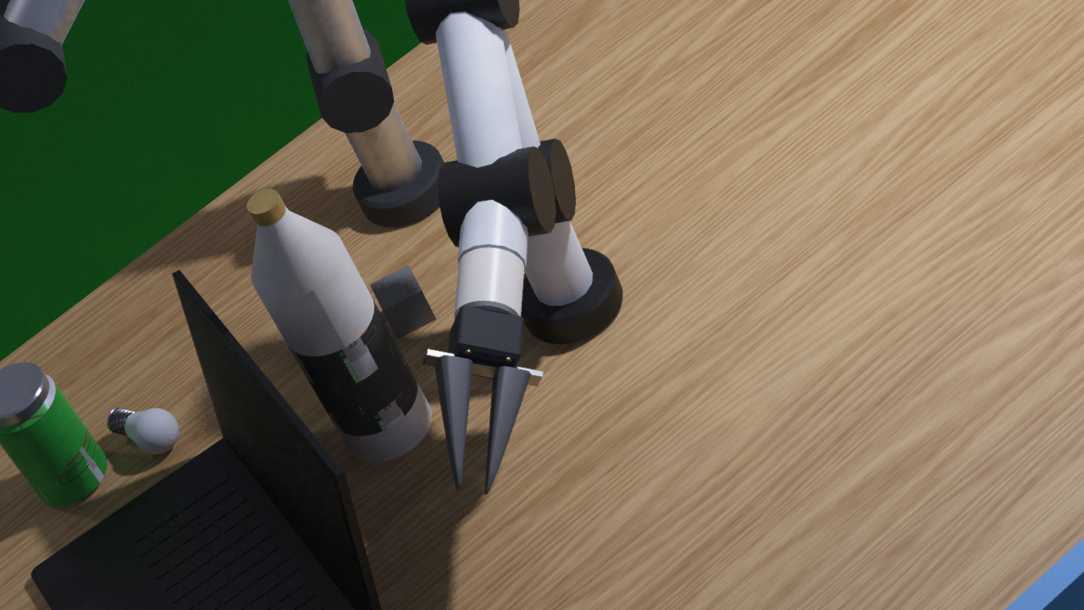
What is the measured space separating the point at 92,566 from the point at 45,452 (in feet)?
0.39

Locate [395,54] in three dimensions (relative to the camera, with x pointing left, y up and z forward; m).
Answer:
(0.247, 0.420, 3.999)

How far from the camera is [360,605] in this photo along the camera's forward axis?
6.844 feet

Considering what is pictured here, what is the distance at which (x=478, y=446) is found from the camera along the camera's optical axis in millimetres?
2222

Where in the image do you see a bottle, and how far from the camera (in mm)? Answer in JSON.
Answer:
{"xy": [336, 332], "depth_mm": 2124}

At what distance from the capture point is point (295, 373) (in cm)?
236.7

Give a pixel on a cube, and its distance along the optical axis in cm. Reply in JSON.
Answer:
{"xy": [403, 302], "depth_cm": 232.7}

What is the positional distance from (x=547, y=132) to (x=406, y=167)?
160mm

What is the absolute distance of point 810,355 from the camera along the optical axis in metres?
2.17

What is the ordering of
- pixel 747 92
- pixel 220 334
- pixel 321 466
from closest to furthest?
pixel 321 466, pixel 220 334, pixel 747 92

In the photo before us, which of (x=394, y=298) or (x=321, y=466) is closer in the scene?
(x=321, y=466)

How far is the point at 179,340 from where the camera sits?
245.4 centimetres

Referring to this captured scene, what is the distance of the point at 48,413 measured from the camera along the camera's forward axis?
226.2cm

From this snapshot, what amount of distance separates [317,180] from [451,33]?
519mm

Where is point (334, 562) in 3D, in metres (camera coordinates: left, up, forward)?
(0.184, -0.228, 2.107)

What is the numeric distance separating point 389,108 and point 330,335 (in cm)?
33.0

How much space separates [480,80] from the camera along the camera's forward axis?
6.781 feet

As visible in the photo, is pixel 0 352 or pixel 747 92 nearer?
pixel 747 92

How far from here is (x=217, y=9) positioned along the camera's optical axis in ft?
13.94
